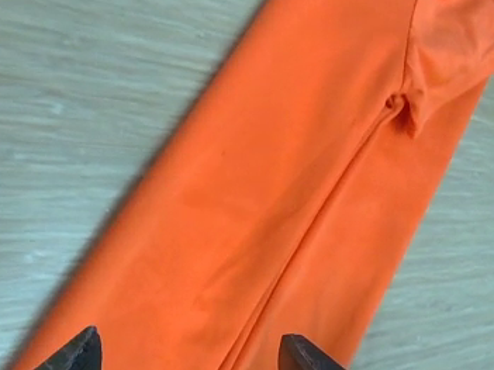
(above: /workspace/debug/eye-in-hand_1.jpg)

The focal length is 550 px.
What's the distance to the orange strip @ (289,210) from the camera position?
36.1 cm.
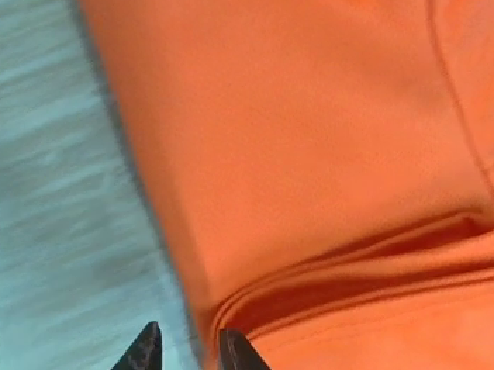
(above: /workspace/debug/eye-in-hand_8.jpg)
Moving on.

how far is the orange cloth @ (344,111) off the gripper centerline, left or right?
Right: 4.6 cm.
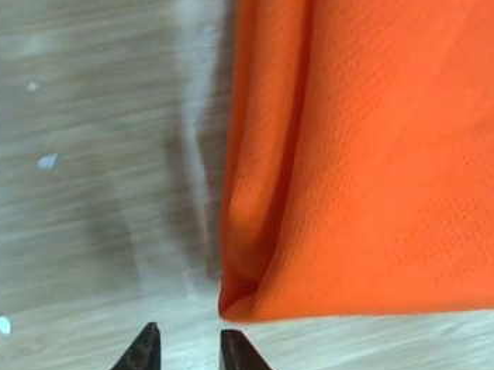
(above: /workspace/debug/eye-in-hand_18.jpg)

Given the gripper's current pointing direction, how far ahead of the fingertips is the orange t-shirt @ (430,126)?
1.8 cm.
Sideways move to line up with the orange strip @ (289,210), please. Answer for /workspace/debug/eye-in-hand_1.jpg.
Right: 5.9 cm.
